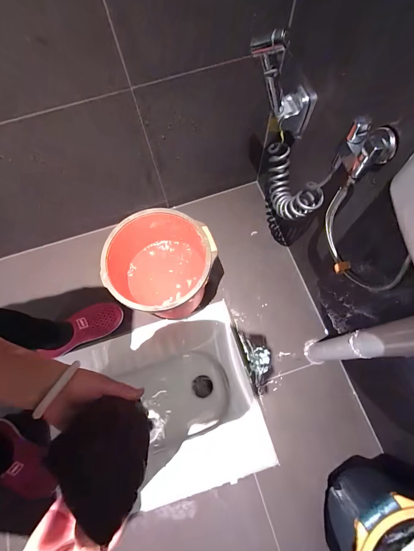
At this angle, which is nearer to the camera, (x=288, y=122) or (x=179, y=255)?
(x=288, y=122)

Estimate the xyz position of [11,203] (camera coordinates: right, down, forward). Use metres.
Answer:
(-0.493, -0.182, 0.686)

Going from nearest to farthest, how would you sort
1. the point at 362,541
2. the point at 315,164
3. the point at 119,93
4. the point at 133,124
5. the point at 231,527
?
1. the point at 362,541
2. the point at 119,93
3. the point at 133,124
4. the point at 315,164
5. the point at 231,527

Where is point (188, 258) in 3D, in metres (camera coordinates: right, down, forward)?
(-0.050, -0.045, 0.718)

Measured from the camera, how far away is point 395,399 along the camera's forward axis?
657 millimetres

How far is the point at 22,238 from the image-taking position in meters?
0.819

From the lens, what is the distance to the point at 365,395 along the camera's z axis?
2.272ft

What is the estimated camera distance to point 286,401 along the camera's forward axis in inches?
28.16

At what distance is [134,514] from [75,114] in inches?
35.68

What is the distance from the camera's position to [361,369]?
0.715m

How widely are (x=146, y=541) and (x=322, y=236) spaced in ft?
3.267

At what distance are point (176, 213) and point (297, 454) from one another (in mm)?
668

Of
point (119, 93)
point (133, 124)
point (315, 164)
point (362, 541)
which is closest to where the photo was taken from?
point (362, 541)

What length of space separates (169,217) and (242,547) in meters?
0.895

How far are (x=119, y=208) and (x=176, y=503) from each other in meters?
0.782

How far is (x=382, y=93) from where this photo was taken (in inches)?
19.35

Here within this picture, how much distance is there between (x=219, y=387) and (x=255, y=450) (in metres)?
0.220

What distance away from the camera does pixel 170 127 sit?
62.8 centimetres

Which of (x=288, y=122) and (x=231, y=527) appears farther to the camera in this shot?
(x=231, y=527)

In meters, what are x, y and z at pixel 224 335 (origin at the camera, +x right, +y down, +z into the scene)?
(0.051, 0.173, 0.787)

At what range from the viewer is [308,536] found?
27.94 inches

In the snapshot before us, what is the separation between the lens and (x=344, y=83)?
51.1 cm
